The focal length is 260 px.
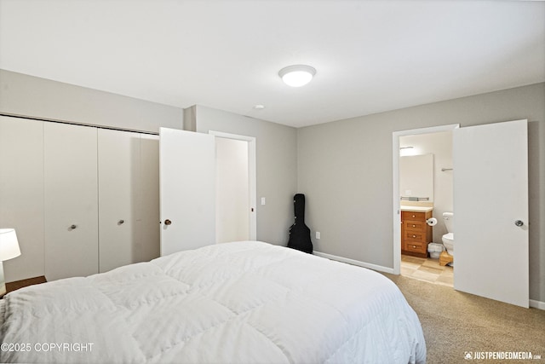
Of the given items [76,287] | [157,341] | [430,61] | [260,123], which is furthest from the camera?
[260,123]

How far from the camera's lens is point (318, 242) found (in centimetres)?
475

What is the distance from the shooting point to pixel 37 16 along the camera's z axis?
166 centimetres

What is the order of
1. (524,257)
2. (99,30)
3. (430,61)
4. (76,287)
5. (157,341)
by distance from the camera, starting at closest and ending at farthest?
(157,341) < (76,287) < (99,30) < (430,61) < (524,257)

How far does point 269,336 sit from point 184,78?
8.03 feet

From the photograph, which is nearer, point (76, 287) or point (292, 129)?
point (76, 287)

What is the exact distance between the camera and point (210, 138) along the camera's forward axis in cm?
352

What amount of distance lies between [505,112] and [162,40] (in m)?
3.62

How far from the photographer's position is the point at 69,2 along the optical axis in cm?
154

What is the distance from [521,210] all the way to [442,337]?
5.51 ft

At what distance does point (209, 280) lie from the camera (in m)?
1.65

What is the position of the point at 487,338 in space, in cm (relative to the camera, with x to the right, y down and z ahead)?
(183, 134, 224)

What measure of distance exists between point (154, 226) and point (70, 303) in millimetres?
2154

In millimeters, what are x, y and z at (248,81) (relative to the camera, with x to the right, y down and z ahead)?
(-253, -1047, 2740)

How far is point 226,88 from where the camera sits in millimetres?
2924

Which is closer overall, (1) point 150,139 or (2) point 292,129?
(1) point 150,139

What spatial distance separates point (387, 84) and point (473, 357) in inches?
100

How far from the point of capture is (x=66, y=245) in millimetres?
2682

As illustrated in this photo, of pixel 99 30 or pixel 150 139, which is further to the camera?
pixel 150 139

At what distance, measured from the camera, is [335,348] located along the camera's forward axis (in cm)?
114

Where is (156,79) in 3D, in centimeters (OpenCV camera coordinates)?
(-118, -104, 268)

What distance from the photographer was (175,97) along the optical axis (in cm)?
324

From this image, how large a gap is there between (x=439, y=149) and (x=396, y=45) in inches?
143
